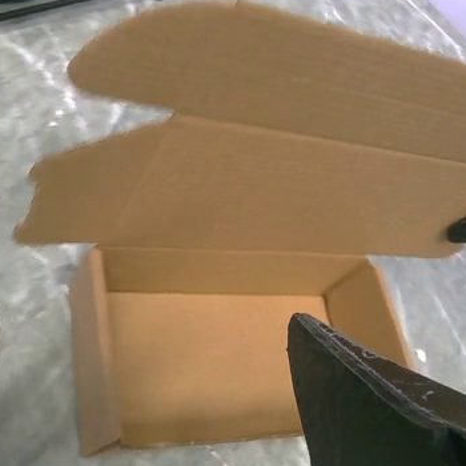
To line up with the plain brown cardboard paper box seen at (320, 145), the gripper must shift right.
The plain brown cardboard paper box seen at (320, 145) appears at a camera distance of 20 cm.
